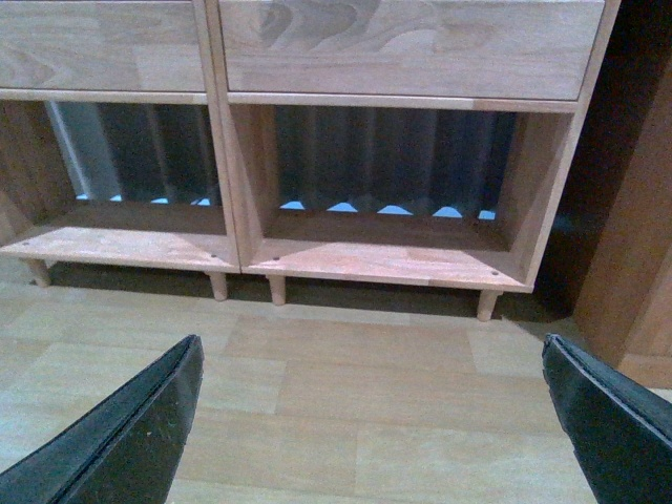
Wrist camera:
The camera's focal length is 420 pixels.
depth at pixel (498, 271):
34.8 inches
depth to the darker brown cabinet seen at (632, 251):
27.9 inches
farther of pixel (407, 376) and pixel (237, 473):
pixel (407, 376)
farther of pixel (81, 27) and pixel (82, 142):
pixel (82, 142)
